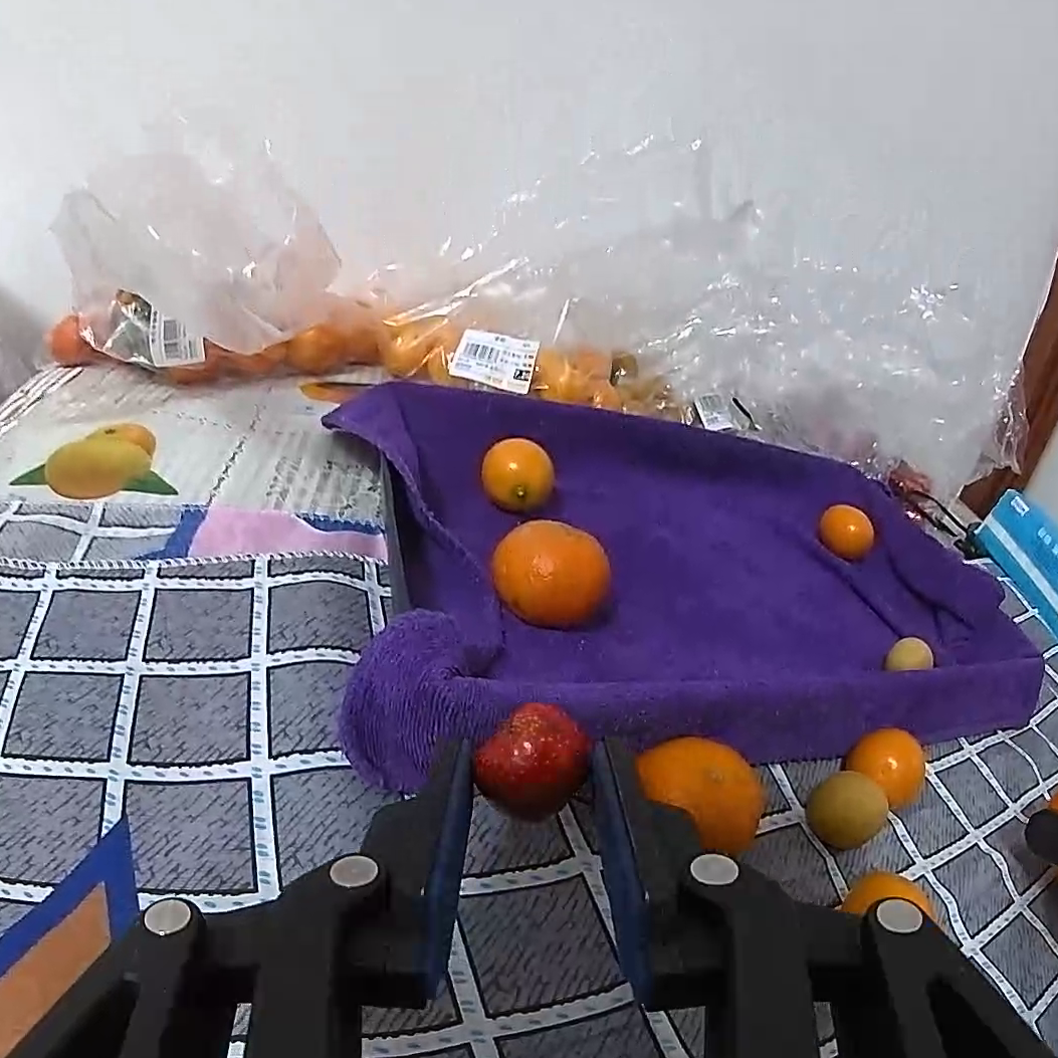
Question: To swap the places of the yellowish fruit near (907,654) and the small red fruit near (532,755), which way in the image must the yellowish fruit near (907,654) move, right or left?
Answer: Left

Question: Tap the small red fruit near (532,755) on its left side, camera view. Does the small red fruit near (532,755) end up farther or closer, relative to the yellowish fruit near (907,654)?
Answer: Closer

